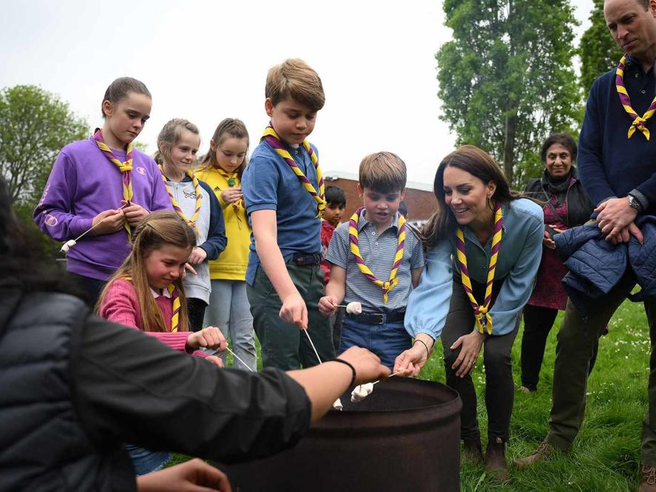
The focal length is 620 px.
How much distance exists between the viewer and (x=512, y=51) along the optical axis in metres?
28.2

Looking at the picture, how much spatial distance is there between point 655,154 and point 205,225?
2.78 meters

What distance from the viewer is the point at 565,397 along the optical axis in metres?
3.24

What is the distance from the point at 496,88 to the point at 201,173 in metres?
24.8

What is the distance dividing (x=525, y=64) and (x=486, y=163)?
87.1 feet

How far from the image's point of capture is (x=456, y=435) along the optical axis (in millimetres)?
2072

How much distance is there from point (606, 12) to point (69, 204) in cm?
297

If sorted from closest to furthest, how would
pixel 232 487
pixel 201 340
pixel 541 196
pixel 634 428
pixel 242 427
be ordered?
pixel 242 427, pixel 232 487, pixel 201 340, pixel 634 428, pixel 541 196

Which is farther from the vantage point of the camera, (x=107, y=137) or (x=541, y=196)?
(x=541, y=196)

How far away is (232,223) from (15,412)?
3492 millimetres

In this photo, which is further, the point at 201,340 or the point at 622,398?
the point at 622,398

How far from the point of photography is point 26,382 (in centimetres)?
111

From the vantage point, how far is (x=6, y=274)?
1209 millimetres

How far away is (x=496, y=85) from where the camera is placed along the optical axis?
27.2 m

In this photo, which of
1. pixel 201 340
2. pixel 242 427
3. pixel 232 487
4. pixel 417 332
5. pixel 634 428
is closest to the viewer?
pixel 242 427

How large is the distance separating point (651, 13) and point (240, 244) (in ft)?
9.48

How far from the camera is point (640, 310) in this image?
9601 mm

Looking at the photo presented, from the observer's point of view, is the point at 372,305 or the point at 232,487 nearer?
the point at 232,487

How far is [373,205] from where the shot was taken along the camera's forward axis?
3366mm

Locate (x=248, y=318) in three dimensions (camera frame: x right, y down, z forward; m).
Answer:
(-0.55, 0.50, 4.34)

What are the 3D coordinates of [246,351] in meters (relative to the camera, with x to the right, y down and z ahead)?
(-0.55, 0.71, 4.18)

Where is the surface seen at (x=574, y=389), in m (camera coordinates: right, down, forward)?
(1.27, 0.74, 3.22)

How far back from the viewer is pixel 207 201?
4372mm
